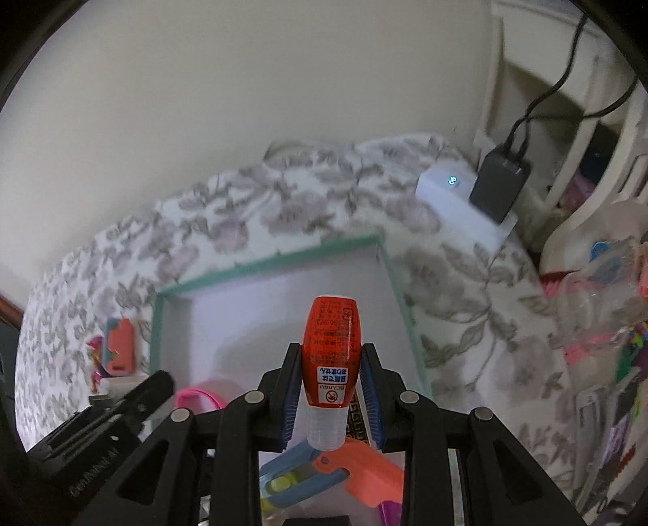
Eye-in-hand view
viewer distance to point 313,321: 11.5 cm
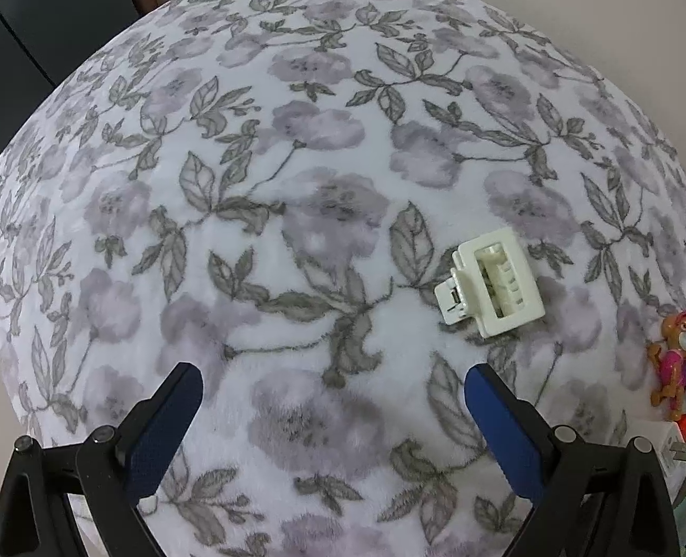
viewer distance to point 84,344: 16.8 cm
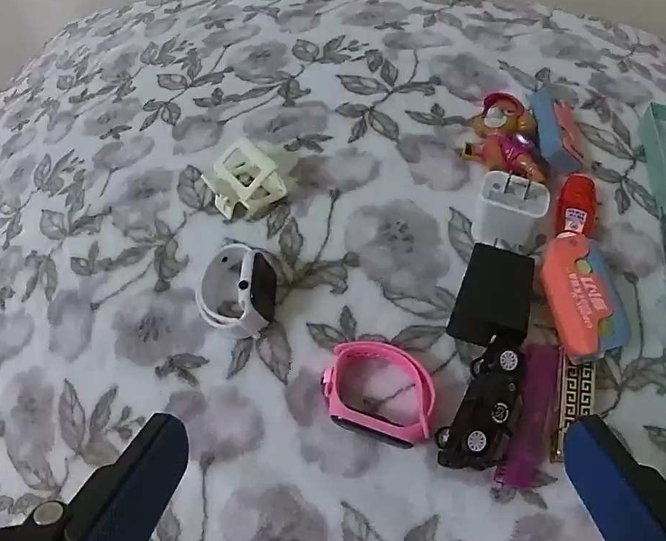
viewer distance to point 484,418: 19.4 cm
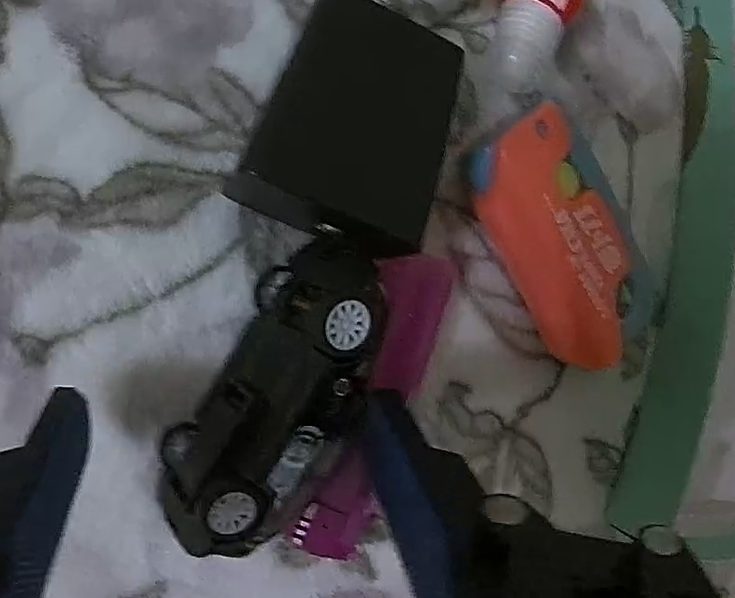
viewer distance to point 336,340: 11.0 cm
